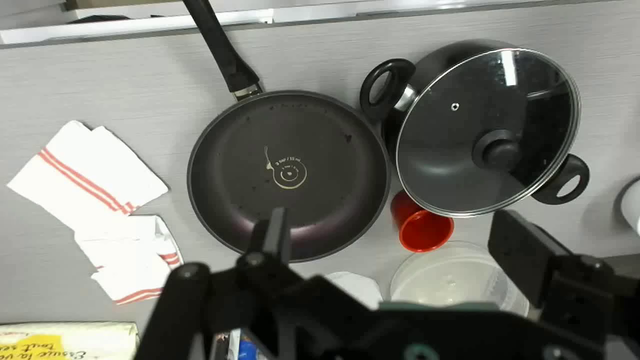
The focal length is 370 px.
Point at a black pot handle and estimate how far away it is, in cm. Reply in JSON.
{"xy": [574, 168], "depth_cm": 54.3}
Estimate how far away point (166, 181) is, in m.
0.62
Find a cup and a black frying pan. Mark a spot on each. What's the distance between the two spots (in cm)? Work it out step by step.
Cup: pixel (425, 228), depth ≈ 66.8 cm
Black frying pan: pixel (287, 153), depth ≈ 60.8 cm
Offset across the image ≈ 27.9 cm
Depth offset = 66.8 − 60.8 = 6.0 cm
Straight-line distance = √(offset across the image² + depth offset²) = √(27.9² + 6.0²) = 28.5 cm
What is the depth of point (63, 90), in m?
0.53
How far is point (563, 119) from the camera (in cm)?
49.7
